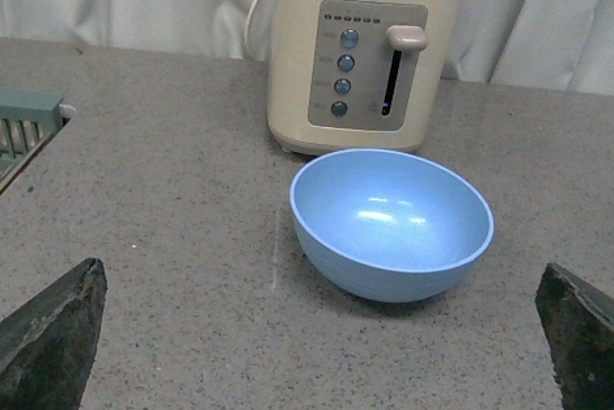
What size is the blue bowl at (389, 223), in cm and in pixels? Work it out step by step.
True span ≈ 13.1 cm
Edges: (295, 225), (492, 225)
Apparent span = 492 − 295 = 197 px
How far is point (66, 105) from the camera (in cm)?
58.4
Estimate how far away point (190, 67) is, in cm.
69.6
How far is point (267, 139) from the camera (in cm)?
53.7
